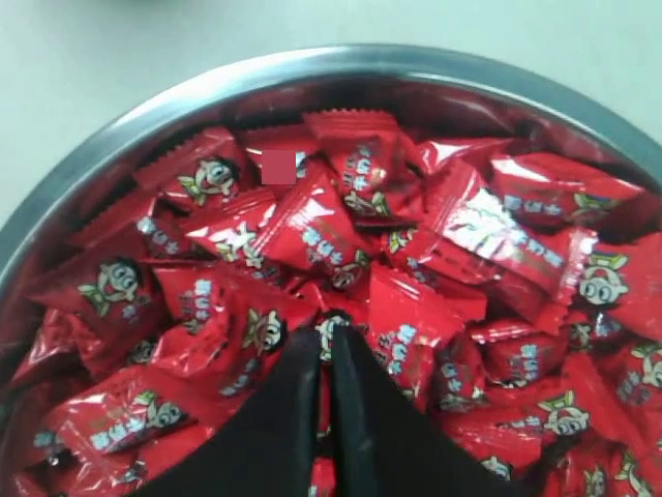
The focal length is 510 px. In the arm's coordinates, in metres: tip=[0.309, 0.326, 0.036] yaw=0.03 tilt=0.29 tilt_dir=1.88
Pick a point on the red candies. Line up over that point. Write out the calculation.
Red candies: at (310, 233)
Spot straight below the gripper: (332, 334)
Error right in the picture ≈ -0.007 m
Error up in the picture ≈ 0.027 m
Picture right, in the arm's axes = (cos(yaw), sin(yaw)) = (cos(0.03), sin(0.03)) = (1.000, 0.030)
Picture up, in the arm's axes = (-sin(yaw), cos(yaw)) = (-0.030, 1.000)
Move = error right × picture right + error up × picture up = -0.007 × (1.000, 0.030) + 0.027 × (-0.030, 1.000) = (-0.008, 0.027) m
Target = tip + move = (0.309, 0.326) + (-0.008, 0.027) = (0.301, 0.353) m
Distance to move = √((-0.008)² + 0.027²) = 0.028 m
Already lined up (within 0.02 m)? 0.028 ≥ 0.02, so no
